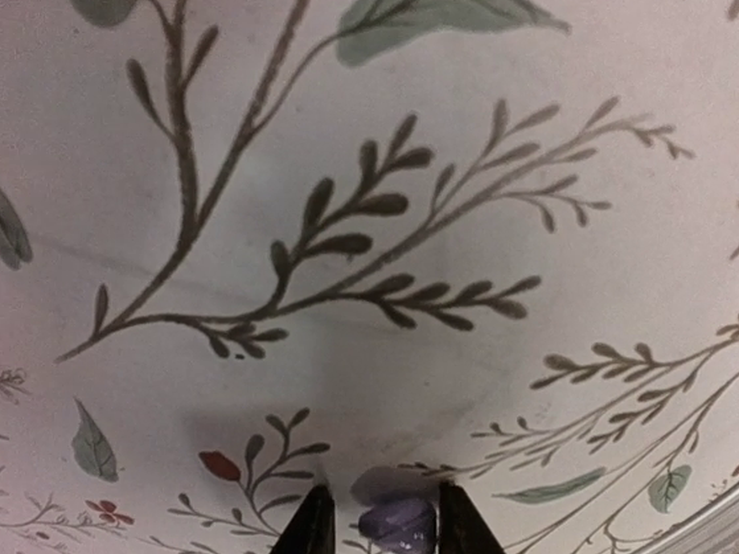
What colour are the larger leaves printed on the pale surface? Greyish green
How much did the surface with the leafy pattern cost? Can't tell from the photo
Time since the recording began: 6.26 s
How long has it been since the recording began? It has been 6.26 seconds since the recording began.
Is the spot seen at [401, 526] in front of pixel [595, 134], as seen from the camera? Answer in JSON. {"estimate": false}
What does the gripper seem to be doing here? Grasping or placing a small object
